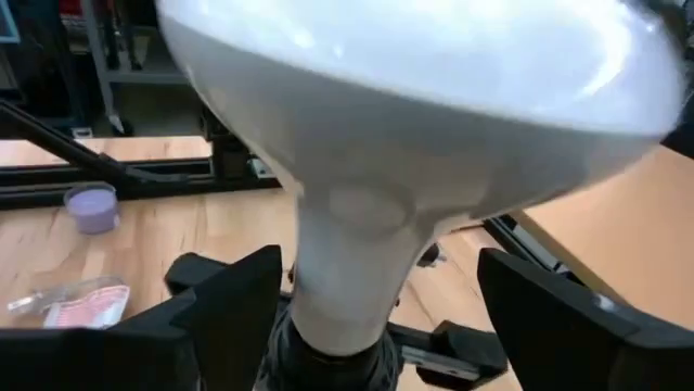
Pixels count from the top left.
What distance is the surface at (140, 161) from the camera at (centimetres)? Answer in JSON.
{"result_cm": 51.4}

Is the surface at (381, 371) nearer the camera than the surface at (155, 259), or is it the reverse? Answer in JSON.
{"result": "surface at (381, 371)"}

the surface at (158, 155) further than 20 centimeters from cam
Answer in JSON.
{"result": true}

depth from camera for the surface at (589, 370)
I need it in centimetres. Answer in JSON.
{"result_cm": 6.3}

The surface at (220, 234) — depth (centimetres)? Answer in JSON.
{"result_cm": 45.3}

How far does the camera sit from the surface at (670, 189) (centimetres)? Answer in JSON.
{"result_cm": 75.1}

